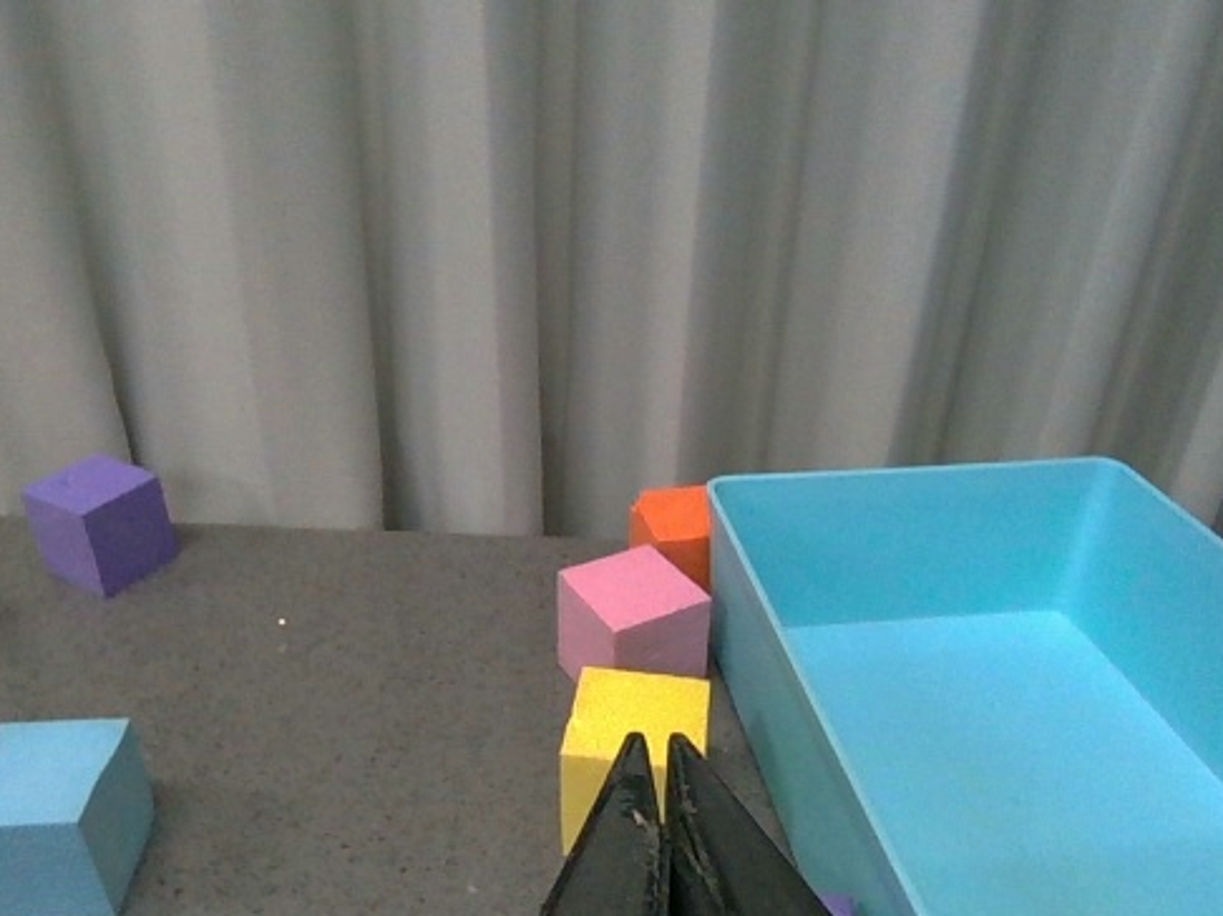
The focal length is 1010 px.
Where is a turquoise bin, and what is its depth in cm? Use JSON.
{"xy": [1045, 723], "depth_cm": 51.0}
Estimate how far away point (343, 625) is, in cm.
59.3
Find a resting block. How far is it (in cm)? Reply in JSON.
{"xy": [101, 524], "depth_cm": 60.4}
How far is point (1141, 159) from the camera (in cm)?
55.0
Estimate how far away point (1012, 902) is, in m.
0.417
